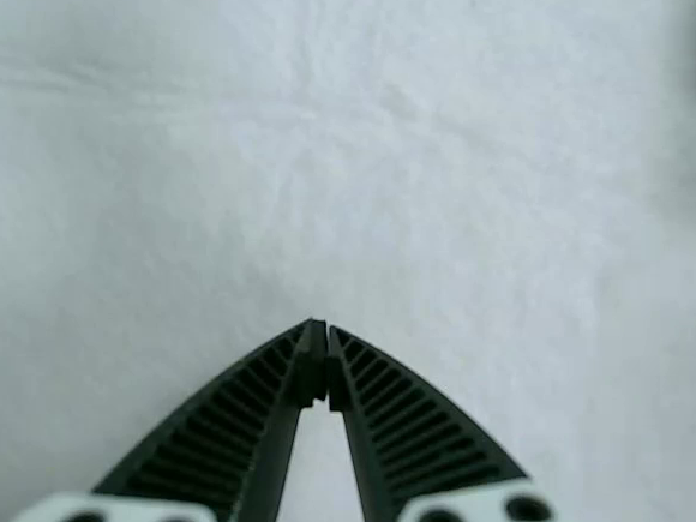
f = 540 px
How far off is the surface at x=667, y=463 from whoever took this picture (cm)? 13.9
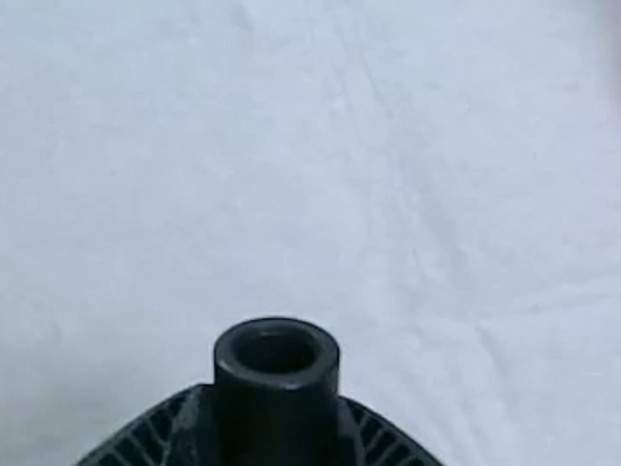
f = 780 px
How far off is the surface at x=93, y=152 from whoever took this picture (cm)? 24.8
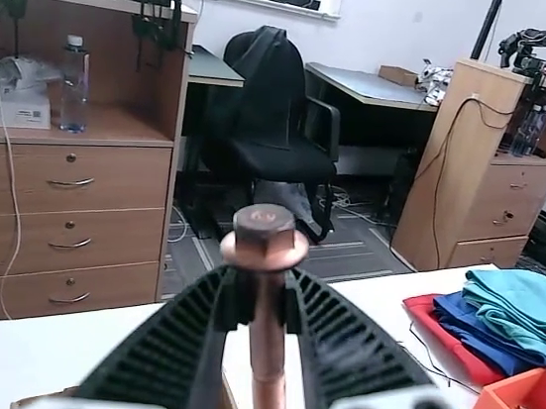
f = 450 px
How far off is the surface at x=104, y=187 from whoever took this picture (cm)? 114.1
